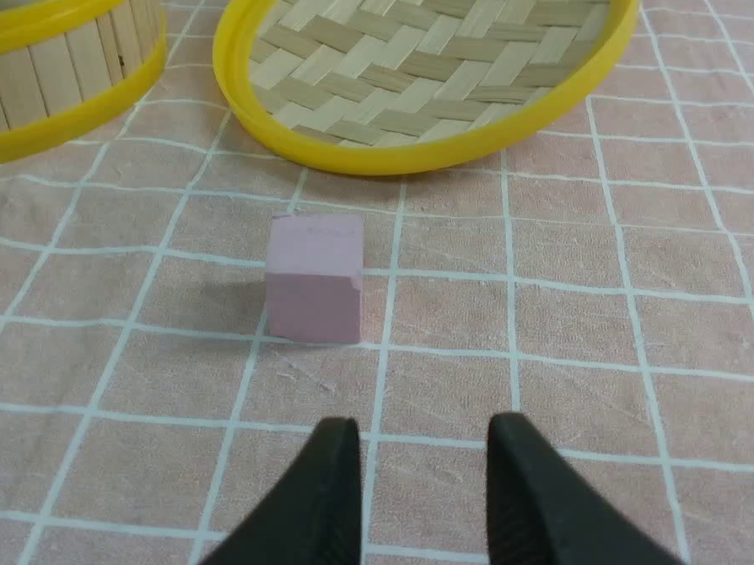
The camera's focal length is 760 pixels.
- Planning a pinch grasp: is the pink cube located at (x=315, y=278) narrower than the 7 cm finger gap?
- yes
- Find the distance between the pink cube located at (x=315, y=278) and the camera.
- 26.4 cm
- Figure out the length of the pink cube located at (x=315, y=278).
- 4.8 cm
